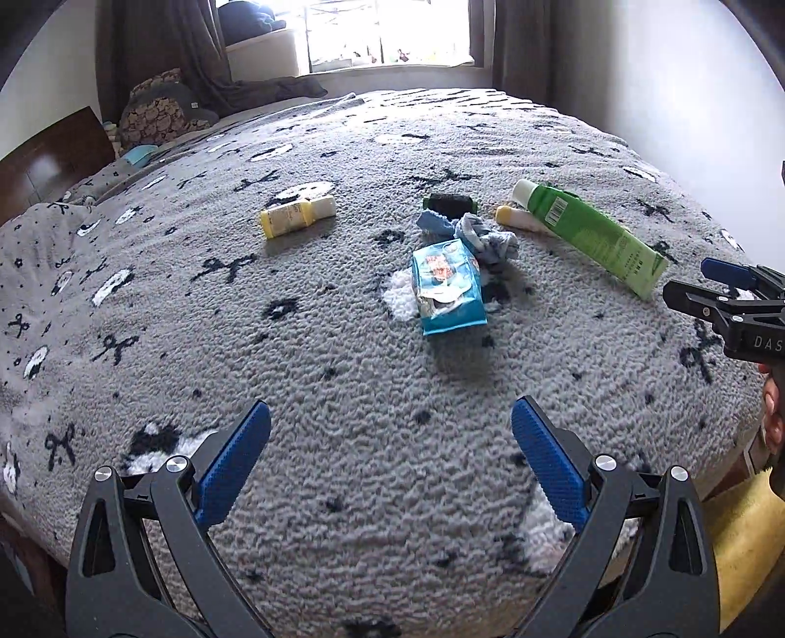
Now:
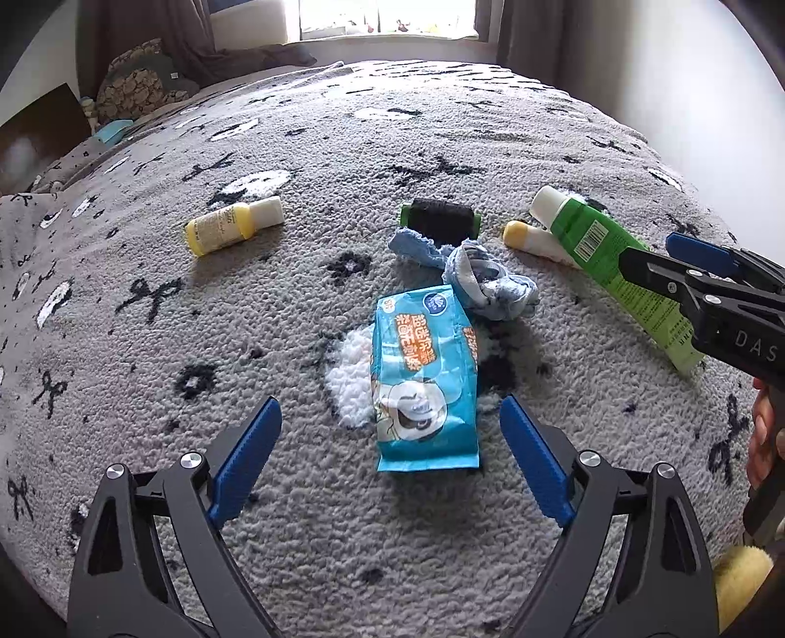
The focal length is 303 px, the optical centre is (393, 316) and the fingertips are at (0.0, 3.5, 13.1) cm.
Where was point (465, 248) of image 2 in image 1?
[467, 217]
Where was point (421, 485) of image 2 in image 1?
[451, 351]
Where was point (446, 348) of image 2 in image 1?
[459, 268]
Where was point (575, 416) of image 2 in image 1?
[555, 318]
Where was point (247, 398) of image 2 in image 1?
[325, 312]
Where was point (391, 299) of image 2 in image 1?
[422, 249]
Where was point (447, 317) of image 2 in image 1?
[458, 253]
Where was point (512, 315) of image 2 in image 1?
[501, 255]
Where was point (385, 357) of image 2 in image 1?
[421, 276]
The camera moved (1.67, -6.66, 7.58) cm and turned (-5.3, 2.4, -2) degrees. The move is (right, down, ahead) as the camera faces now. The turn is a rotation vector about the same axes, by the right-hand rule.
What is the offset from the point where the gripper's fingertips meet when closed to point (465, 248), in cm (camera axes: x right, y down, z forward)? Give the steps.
In image 1: (467, 217)
Lens distortion: too large to triangulate
Depth ≈ 15.9 cm
Right of the camera ≈ 3.9 cm
Down from the camera ≈ -3.7 cm
From the fingertips = (right, down, depth) - fingertips = (3.9, -3.7, 15.9) - (0.0, 3.5, 13.1) = (3.9, -7.2, 2.8) cm
Between the fingers? no
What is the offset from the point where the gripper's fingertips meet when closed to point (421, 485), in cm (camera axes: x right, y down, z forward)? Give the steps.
In image 1: (451, 351)
Lens distortion: too large to triangulate
Depth ≈ 11.6 cm
Right of the camera ≈ 1.2 cm
Down from the camera ≈ 7.3 cm
From the fingertips = (right, down, depth) - fingertips = (1.2, 7.3, 11.6) - (0.0, 3.5, 13.1) = (1.2, 3.8, -1.5) cm
Between the fingers? no
